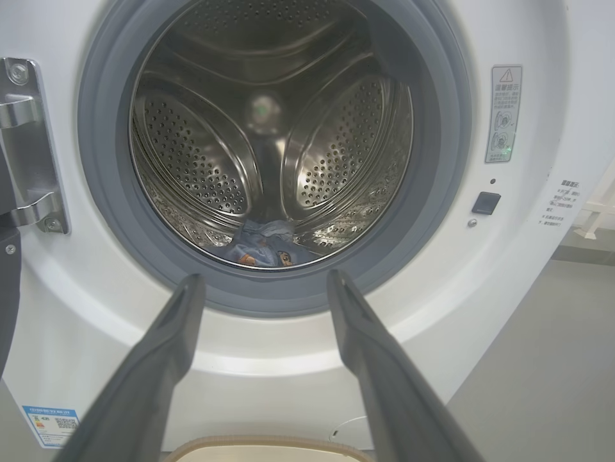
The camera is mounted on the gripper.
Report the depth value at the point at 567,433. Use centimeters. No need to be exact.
64
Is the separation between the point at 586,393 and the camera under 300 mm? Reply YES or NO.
NO.
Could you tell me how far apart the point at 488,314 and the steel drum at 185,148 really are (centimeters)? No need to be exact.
55
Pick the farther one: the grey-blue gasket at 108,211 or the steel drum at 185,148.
steel drum
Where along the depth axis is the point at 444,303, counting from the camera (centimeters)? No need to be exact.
36
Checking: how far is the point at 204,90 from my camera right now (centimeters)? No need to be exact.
54
